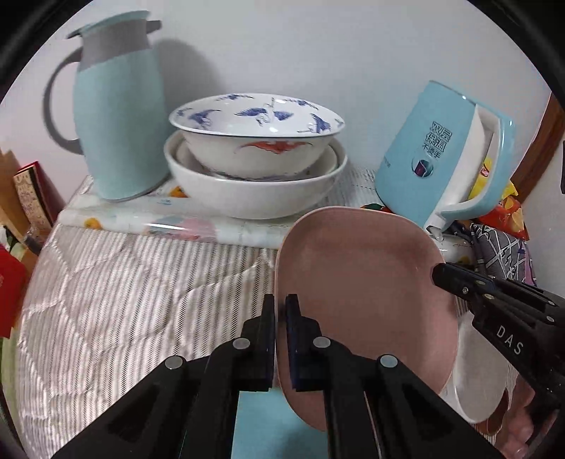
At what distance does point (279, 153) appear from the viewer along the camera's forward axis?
156 millimetres

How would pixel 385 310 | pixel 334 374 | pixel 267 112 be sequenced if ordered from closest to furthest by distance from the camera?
pixel 334 374, pixel 385 310, pixel 267 112

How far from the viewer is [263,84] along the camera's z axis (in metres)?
0.242

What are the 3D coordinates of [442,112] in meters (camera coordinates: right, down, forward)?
(0.188, -0.153, 0.159)

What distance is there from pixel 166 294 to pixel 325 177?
175 mm

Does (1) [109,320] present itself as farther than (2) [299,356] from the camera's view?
Yes

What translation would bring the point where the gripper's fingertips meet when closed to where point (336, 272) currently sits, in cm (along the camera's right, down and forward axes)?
(4.2, -1.5, 2.2)

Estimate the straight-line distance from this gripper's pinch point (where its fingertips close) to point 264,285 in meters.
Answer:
0.070

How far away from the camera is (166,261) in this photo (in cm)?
19.7

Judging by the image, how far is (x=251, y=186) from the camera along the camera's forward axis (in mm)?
151

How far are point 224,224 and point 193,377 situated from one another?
0.156 meters

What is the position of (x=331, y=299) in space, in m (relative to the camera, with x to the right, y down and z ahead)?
(0.036, 0.038, 0.145)

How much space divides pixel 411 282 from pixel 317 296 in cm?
8.6

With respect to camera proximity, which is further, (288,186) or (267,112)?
(267,112)

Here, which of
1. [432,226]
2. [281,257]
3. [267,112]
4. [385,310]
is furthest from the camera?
[267,112]

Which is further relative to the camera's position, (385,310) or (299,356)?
(385,310)

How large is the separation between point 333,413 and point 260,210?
0.521 feet

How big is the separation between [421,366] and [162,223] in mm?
266

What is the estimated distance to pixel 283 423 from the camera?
0.391 feet

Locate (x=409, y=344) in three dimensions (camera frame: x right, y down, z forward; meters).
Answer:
(0.103, 0.078, 0.136)

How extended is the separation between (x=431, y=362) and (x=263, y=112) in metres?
0.336

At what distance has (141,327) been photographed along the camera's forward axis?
15.6cm

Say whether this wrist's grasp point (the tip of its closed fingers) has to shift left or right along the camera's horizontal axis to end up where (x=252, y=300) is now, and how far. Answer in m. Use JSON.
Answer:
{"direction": "left", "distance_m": 0.024}

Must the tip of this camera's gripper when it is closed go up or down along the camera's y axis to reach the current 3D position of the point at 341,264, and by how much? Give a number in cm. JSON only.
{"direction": "up", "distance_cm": 2.1}

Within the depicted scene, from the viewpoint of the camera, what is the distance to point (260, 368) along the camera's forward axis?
6.9cm

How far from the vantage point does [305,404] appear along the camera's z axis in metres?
0.094

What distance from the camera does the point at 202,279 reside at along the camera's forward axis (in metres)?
0.192
